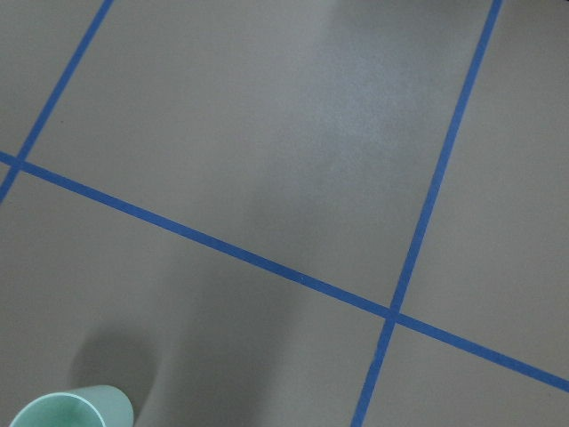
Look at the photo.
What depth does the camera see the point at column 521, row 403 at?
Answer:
about 38.3 cm
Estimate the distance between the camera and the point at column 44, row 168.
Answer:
about 43.6 cm
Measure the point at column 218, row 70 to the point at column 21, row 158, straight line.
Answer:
about 23.2 cm
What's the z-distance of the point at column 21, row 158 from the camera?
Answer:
about 43.9 cm
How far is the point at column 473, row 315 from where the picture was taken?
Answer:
about 40.1 cm
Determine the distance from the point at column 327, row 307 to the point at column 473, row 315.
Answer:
about 14.3 cm
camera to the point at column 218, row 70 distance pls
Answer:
about 46.0 cm
